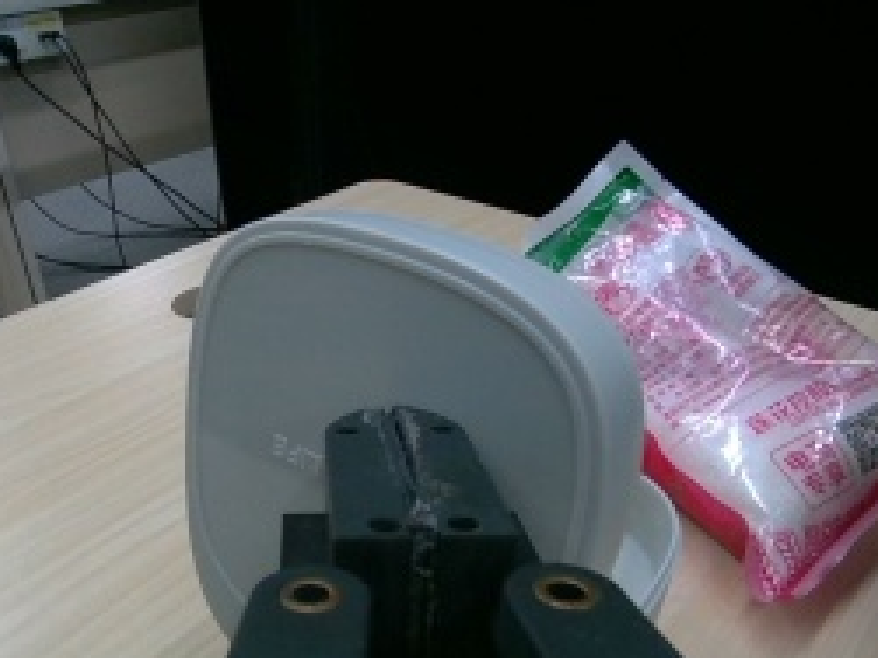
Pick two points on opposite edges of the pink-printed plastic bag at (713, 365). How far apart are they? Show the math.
Real size: about 19.7 cm
Edges: (551, 215), (876, 517)
Size in pixels = sqrt((876 - 551)^2 + (517 - 215)^2) = 444 px
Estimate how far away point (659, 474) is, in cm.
30.2
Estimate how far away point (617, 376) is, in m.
0.096
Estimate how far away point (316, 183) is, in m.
1.343
